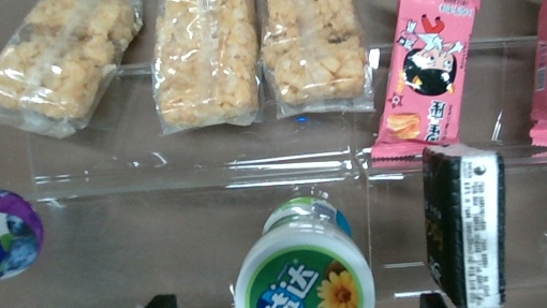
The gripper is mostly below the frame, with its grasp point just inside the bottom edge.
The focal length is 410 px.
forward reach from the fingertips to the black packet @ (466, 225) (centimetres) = 3.6
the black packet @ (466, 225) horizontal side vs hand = right
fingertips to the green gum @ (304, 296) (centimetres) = 0.3
